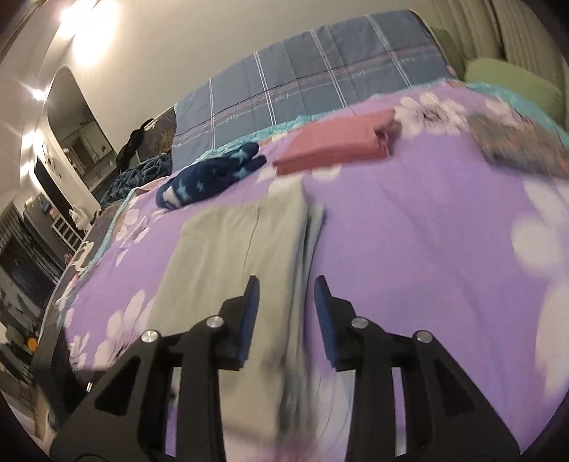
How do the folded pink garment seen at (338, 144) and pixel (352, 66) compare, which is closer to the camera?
the folded pink garment seen at (338, 144)

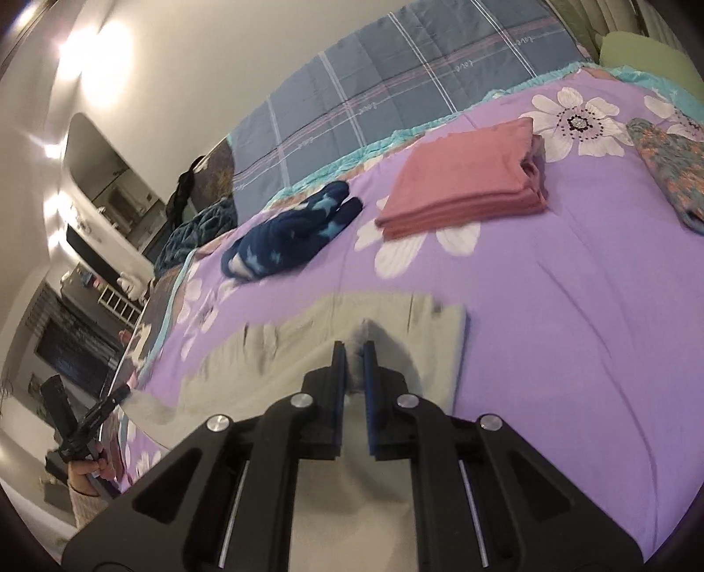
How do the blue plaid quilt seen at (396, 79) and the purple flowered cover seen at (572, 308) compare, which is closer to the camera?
the purple flowered cover

